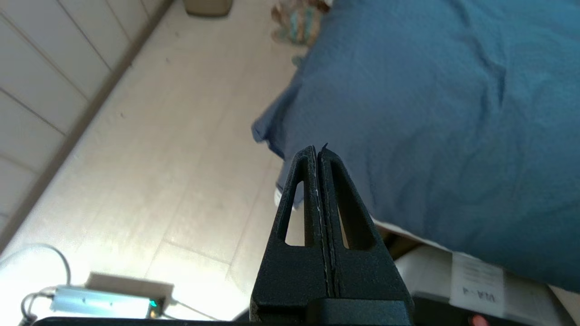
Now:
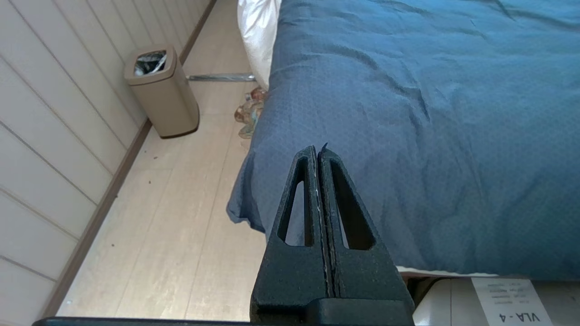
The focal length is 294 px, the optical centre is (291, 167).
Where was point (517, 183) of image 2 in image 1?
[554, 199]
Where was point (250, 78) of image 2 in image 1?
out of view
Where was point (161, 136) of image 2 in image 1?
[187, 11]
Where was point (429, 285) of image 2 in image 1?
[412, 246]
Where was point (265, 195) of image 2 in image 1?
[298, 129]
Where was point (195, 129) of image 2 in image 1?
[226, 14]
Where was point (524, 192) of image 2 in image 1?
[555, 209]
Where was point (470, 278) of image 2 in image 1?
[452, 251]
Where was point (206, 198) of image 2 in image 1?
[223, 95]
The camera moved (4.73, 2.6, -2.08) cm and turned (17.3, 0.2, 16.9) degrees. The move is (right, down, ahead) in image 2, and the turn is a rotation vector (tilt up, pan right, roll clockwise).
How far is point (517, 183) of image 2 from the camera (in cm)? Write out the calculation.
Match in image 1: (554, 199)
Lens distortion: small
Corrected for the turn = (554, 199) rotated by (-17.3, -0.2, -16.9) degrees = (574, 209)
Parallax in x = 574 - 517 = 57 px
Pixels from centre = 574 - 291 = 283 px
Depth = (focal length * move right - pixels from centre * move ahead) / parallax = (294 * 4.73 - 283 * (-2.08)) / 57 = (1390.62 - (-588.64)) / 57 = 1979.26 / 57 = 34.7 cm
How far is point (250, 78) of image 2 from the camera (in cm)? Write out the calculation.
Match in image 1: out of view, so can't triangulate
Depth by eye: about 147.1 cm
